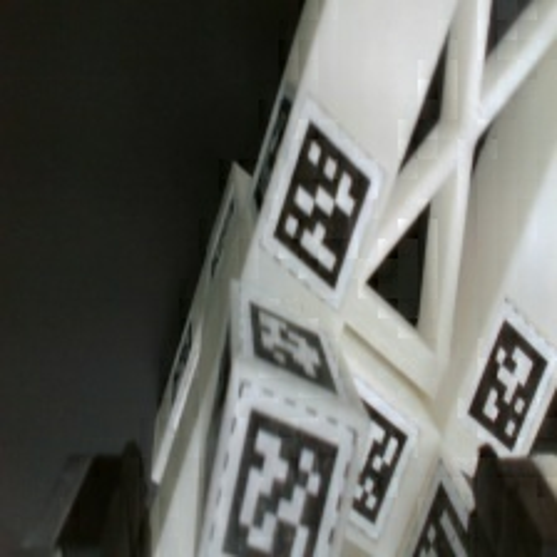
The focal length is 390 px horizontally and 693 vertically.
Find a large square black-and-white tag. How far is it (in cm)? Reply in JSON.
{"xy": [326, 187], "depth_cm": 10.3}
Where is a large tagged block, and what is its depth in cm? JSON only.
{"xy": [292, 423], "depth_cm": 7.9}
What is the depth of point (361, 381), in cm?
11.5
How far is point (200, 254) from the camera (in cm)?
20.2
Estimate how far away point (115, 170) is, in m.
0.189
